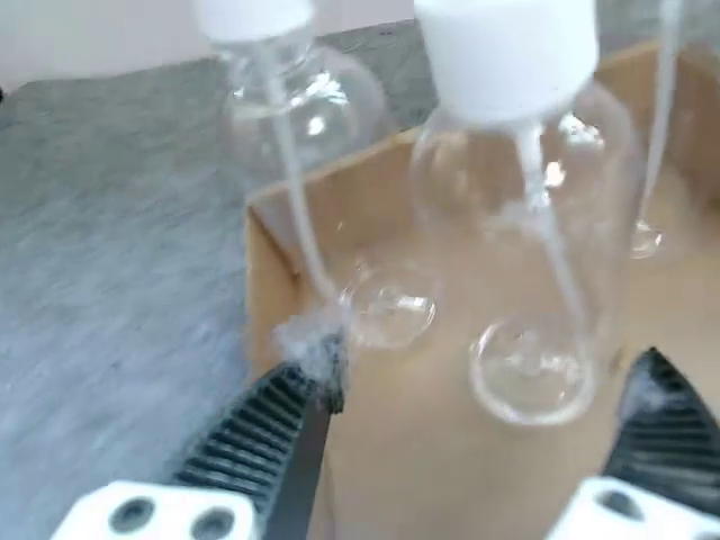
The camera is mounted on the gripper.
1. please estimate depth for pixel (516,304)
16.4 centimeters
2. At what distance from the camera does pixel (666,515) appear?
6.3 centimeters
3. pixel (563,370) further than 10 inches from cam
no
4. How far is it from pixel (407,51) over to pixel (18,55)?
29.8 centimeters
